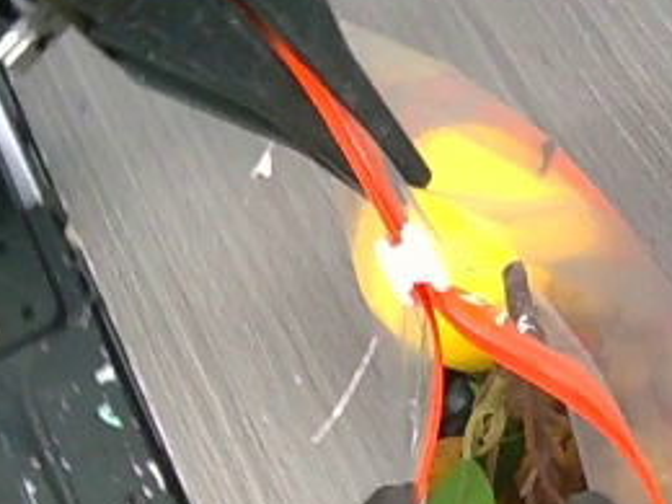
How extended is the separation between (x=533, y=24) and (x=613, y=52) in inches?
1.72

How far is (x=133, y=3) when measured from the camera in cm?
19.9

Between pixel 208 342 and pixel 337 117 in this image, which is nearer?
pixel 337 117

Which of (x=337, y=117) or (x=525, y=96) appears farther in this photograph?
(x=525, y=96)

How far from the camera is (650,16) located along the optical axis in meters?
0.505

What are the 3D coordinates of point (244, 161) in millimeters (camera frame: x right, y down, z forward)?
(-44, -43, 528)

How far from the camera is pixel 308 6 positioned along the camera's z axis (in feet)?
0.714

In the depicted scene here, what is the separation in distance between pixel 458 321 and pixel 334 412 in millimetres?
266

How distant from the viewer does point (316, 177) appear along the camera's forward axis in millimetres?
515

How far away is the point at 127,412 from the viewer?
49.1cm

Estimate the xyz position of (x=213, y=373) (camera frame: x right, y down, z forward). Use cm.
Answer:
(-5.6, 5.8, 48.8)

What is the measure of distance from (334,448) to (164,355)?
0.317 ft

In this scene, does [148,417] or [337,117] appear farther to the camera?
[148,417]

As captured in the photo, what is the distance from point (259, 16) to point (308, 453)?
0.282 meters

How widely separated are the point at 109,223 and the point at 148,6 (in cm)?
34.3

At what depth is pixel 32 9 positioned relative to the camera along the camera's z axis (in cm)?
24.0

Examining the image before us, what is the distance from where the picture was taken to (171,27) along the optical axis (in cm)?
20.4

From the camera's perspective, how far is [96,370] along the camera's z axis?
50.3cm

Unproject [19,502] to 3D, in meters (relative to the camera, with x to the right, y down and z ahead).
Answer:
(-0.145, 0.116, 0.485)

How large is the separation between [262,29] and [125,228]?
32.8cm

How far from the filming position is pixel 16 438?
0.498 m
